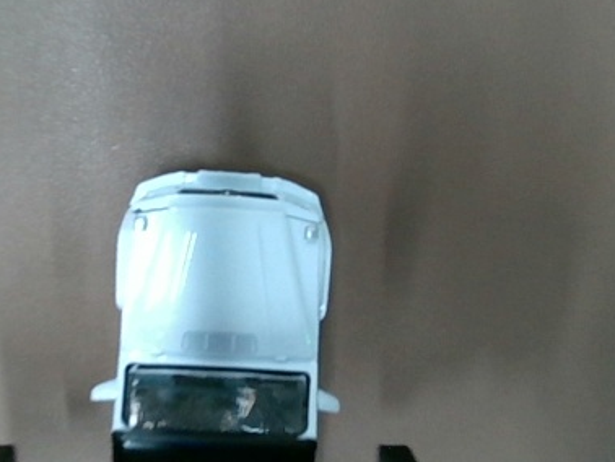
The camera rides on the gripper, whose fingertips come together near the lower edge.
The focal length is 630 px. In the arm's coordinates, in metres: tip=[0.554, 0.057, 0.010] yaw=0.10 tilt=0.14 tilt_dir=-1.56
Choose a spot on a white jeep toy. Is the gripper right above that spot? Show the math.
White jeep toy: at (218, 327)
Where the gripper would land: (198, 460)
Gap right in the picture ≈ 0.007 m
Gap up in the picture ≈ 0.042 m
Picture right, in the arm's axes = (cos(yaw), sin(yaw)) = (cos(0.10), sin(0.10)) = (0.995, 0.100)
Picture up, in the arm's axes = (-sin(yaw), cos(yaw)) = (-0.100, 0.995)
Move = gap right × picture right + gap up × picture up = 0.007 × (0.995, 0.100) + 0.042 × (-0.100, 0.995) = (0.003, 0.042) m
Goal = tip + move = (0.554, 0.057) + (0.003, 0.042) = (0.557, 0.099) m
Length of the move = √(0.003² + 0.042²) = 0.042 m
Lined up (within 0.02 m)? 0.042 ≥ 0.02, so no
